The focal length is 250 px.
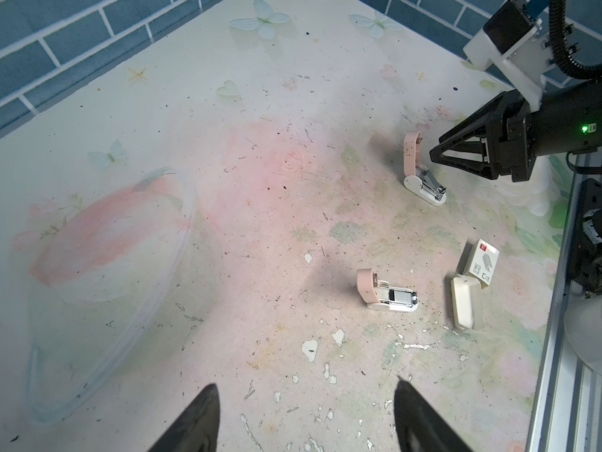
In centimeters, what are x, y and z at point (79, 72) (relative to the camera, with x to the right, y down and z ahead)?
(-32.9, -21.2, 40.1)

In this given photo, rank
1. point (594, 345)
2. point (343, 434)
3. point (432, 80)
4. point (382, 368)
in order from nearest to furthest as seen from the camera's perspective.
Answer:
point (343, 434)
point (382, 368)
point (594, 345)
point (432, 80)

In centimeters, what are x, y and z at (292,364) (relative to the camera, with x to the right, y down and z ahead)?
(-0.9, 13.8, 26.1)

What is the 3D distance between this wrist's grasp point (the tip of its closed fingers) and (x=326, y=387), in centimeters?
19.6

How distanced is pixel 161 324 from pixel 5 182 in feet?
0.82

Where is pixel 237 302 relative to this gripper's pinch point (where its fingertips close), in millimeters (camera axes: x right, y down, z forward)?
(-72, 23, 191)

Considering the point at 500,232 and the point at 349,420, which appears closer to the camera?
the point at 349,420

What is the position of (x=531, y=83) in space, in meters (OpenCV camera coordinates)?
(0.219, -0.126, 0.246)

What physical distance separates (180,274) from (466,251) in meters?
0.38

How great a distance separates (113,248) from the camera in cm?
29.0

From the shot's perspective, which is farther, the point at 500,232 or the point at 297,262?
the point at 500,232

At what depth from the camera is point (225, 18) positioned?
490 mm

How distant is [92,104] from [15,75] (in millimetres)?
81

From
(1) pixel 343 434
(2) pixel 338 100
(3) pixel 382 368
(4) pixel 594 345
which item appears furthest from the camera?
(2) pixel 338 100

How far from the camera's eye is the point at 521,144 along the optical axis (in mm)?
247

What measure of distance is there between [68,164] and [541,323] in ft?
2.09

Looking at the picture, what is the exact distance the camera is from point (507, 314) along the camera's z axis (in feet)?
1.04

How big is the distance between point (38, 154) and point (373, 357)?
0.47 m

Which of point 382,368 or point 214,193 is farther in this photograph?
point 214,193

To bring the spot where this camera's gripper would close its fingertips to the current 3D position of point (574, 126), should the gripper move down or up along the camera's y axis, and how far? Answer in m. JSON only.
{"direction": "up", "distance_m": 0.141}

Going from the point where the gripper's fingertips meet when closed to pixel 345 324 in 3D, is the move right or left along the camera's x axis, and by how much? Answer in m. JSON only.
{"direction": "right", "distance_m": 0.050}

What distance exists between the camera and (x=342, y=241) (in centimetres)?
33.0

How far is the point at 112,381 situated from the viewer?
0.24 m

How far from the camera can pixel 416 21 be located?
1.973 feet

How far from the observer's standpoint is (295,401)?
0.25 metres

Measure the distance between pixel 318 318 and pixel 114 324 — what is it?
0.695ft

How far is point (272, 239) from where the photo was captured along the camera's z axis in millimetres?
319
